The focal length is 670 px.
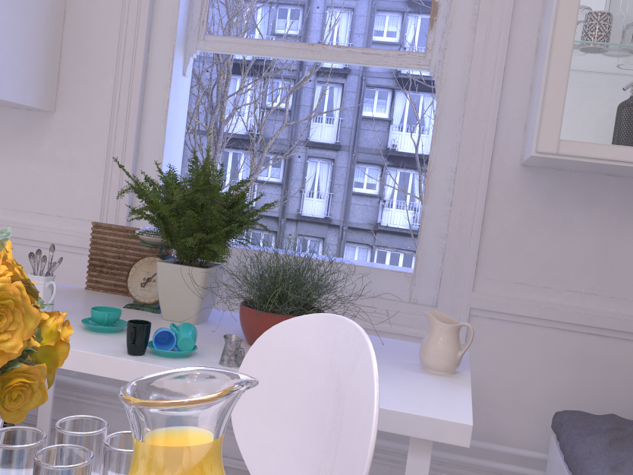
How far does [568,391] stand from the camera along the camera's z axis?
2.31m

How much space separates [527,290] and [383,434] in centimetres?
73

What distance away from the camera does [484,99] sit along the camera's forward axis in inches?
91.5

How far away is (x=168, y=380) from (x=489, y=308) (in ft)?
6.28

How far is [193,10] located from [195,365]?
65.0 inches

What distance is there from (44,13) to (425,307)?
5.86 ft

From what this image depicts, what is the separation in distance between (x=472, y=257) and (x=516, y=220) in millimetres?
197

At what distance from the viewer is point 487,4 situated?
2317mm

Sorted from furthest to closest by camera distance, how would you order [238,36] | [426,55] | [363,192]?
[363,192], [238,36], [426,55]

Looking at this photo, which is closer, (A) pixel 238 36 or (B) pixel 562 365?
(B) pixel 562 365

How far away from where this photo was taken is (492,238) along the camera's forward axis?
7.69ft

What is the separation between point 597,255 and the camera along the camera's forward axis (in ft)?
7.45

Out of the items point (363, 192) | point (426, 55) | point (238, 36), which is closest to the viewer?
point (426, 55)

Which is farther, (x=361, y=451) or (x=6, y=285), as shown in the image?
(x=361, y=451)

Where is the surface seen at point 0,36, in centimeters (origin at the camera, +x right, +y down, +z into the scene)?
(-109, -69, 233)

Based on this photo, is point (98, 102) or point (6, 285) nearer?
point (6, 285)

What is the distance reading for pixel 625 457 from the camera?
5.59 feet

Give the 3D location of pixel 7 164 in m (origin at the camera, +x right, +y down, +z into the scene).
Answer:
(-1.25, -0.30, 2.74)

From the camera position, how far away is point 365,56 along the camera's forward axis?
2.55 m

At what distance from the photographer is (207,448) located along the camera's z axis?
1.73 feet

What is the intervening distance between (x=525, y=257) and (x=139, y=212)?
1.30 metres

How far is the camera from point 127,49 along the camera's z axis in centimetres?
260

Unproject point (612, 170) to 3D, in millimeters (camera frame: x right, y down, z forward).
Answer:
(924, -208, 2088)
